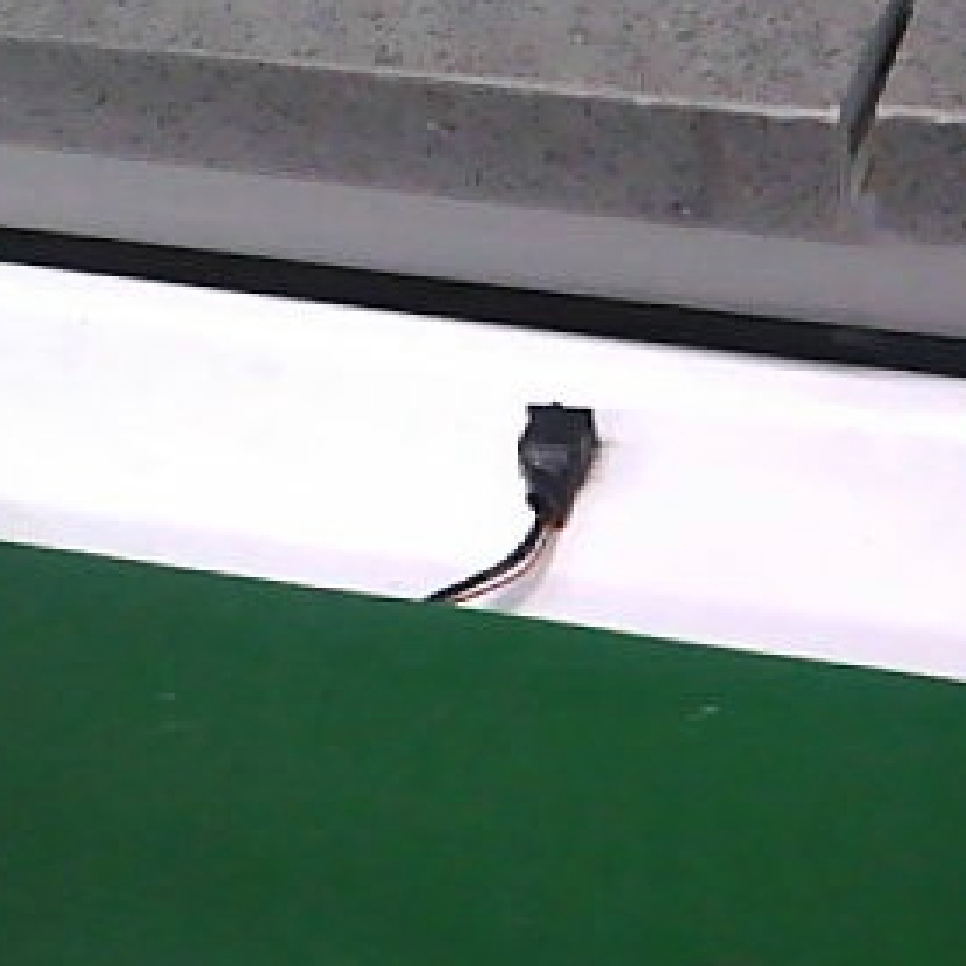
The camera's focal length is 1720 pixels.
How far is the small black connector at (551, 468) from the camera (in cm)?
52.3
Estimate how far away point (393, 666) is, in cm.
38.3
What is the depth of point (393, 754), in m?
0.368
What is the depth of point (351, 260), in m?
0.575
